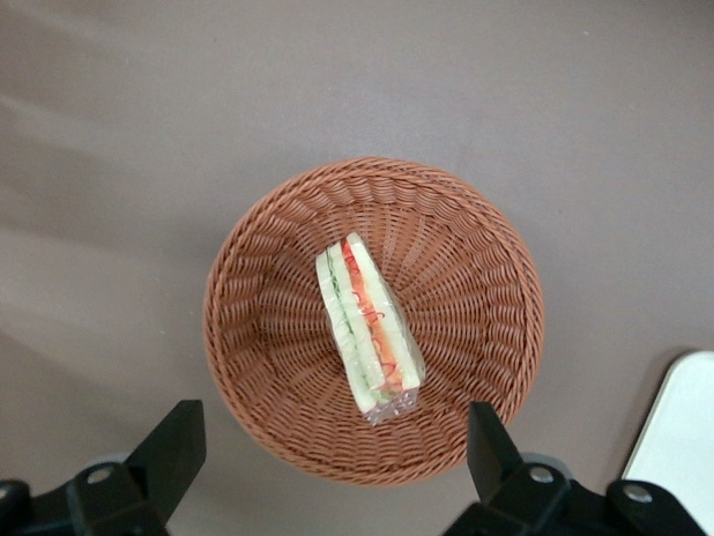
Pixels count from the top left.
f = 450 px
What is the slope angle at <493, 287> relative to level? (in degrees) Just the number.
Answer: 61
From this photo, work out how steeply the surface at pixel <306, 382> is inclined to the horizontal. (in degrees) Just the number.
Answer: 5
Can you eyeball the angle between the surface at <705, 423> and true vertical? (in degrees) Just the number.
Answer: 89
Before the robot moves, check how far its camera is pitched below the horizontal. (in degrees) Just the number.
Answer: 80
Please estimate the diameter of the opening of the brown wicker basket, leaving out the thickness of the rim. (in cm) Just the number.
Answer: 27.3
